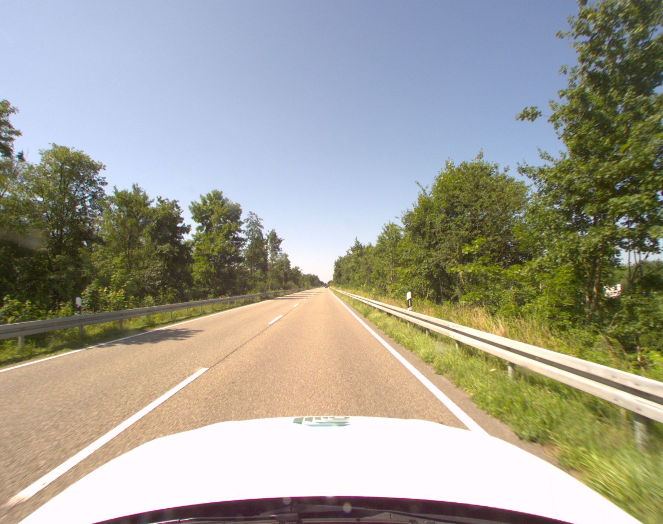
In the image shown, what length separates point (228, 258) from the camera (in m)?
47.8

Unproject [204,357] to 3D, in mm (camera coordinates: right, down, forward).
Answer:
(-2771, 2053, 7339)

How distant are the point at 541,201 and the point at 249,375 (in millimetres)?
8442

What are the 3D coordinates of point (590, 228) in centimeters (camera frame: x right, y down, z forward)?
(589, -74, 834)

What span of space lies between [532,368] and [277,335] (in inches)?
303

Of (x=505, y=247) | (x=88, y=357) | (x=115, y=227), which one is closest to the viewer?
(x=88, y=357)

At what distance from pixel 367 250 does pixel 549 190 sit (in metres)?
47.1

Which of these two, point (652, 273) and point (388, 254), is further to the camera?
point (388, 254)

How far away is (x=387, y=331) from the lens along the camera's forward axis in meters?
10.9

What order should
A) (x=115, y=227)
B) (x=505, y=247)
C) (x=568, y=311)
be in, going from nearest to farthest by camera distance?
1. (x=568, y=311)
2. (x=505, y=247)
3. (x=115, y=227)

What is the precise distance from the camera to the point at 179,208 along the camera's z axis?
3156 cm

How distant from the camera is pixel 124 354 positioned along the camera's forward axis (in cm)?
770

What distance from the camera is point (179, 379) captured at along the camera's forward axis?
5.64 metres

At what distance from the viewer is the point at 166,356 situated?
743 centimetres

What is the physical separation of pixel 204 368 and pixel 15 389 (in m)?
2.86

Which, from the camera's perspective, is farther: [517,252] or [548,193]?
[517,252]

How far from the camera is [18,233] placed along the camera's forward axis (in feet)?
90.7

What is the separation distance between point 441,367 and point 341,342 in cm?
361

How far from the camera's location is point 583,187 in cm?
825

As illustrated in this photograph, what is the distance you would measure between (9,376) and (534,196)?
12.2 m

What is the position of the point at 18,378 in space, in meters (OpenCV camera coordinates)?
(-5.43, 1.99, 5.71)

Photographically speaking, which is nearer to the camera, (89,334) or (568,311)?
(89,334)

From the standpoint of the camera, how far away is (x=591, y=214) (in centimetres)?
808
